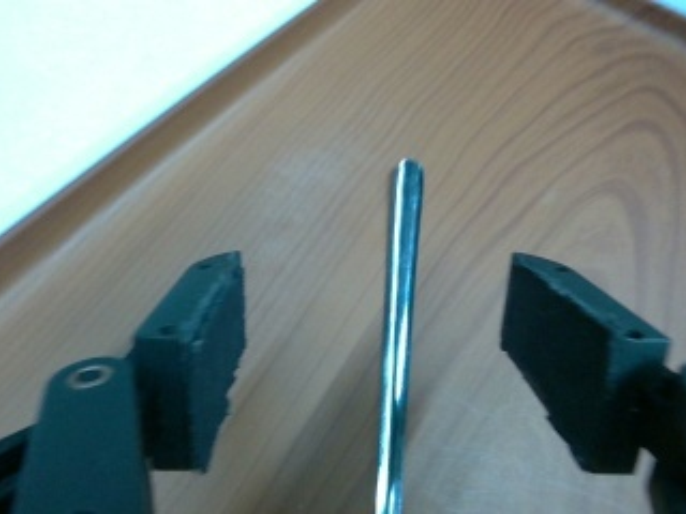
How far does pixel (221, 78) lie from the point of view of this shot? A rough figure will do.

17 centimeters

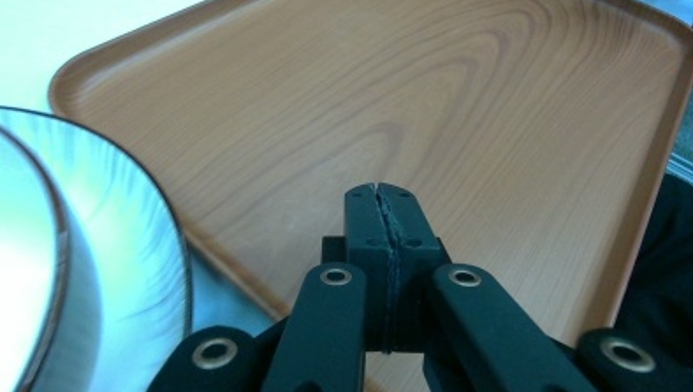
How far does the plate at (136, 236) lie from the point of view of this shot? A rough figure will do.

14 centimeters

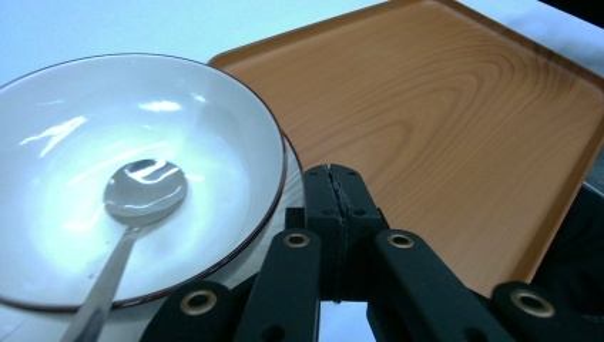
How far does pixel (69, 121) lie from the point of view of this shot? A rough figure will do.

14 centimeters

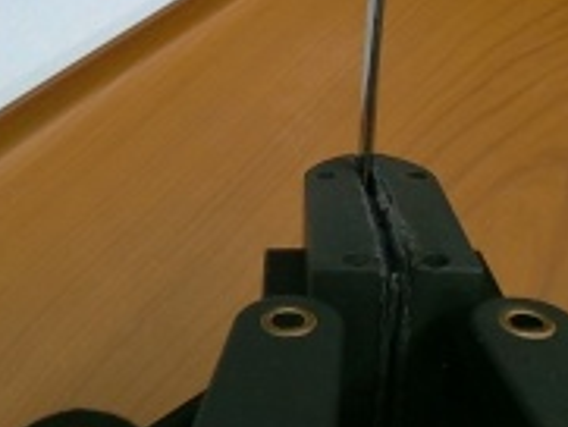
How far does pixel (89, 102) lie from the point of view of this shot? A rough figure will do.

23 centimeters

